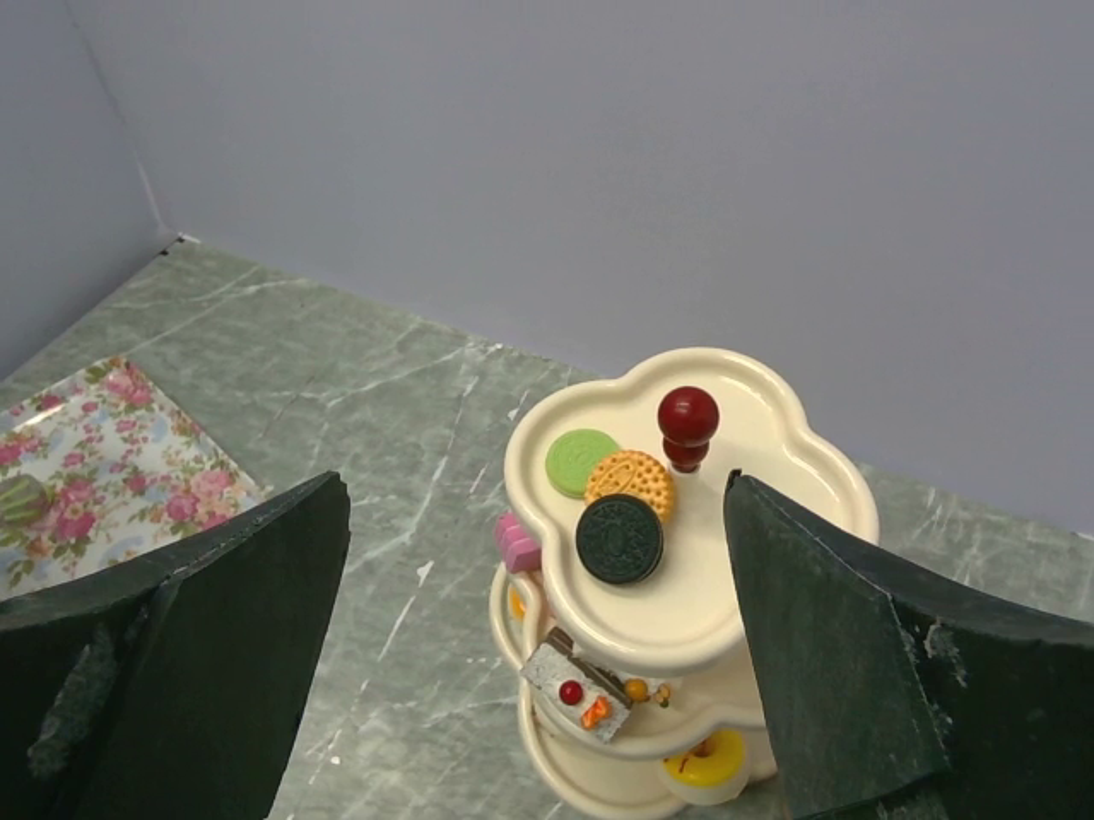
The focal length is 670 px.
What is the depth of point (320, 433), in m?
0.68
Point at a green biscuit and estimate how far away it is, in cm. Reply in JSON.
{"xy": [575, 451], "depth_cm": 39.1}
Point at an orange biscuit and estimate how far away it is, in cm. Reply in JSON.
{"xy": [636, 474], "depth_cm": 35.6}
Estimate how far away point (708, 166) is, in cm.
55.2
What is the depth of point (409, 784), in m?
0.49
